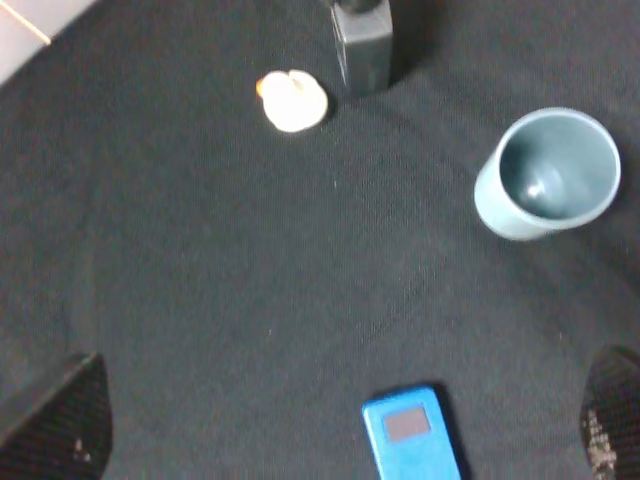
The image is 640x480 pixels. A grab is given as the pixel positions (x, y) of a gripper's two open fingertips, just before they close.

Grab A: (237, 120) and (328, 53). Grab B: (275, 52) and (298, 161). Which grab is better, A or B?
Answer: B

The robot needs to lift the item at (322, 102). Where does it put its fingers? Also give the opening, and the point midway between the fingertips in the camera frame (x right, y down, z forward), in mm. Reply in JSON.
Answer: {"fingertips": [[265, 60], [324, 154]], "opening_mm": 89, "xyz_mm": [-19, -100, 470]}

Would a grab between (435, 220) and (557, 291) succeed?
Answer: No

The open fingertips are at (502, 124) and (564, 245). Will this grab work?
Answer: Yes

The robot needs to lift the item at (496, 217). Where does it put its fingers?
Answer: [[486, 142], [567, 242]]

